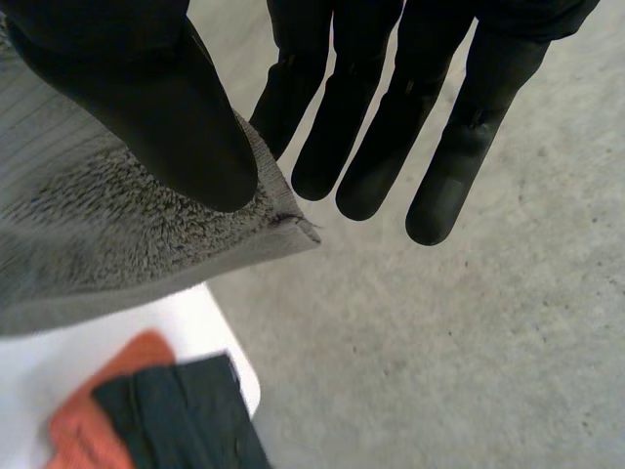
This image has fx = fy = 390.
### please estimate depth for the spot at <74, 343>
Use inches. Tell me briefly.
The spot at <74, 343> is at a depth of 17.2 inches.

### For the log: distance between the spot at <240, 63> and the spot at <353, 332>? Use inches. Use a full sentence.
Between the spot at <240, 63> and the spot at <353, 332>, the distance is 21.0 inches.

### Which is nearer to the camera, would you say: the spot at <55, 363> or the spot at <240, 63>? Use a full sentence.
Of the two, the spot at <55, 363> and the spot at <240, 63>, the one nearest the camera is the spot at <55, 363>.

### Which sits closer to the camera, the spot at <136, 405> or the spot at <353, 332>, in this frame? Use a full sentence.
Looking at the spot at <136, 405> and the spot at <353, 332>, what sits nearer the lens is the spot at <136, 405>.

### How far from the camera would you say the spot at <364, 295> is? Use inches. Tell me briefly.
The depth of the spot at <364, 295> is 27.5 inches.

